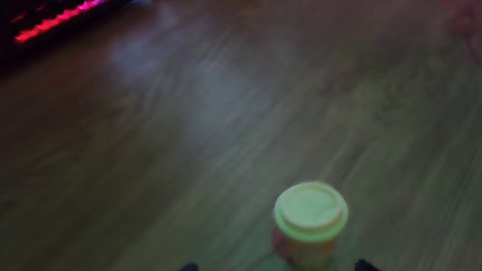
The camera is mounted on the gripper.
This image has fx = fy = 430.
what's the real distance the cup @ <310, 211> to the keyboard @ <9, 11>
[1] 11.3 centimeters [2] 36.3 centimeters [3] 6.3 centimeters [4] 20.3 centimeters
2
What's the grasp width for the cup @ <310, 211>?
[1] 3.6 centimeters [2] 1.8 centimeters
1
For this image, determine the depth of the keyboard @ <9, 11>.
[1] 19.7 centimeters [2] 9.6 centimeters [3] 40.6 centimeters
3
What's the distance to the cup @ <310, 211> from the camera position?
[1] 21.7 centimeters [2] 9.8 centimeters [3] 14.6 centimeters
1
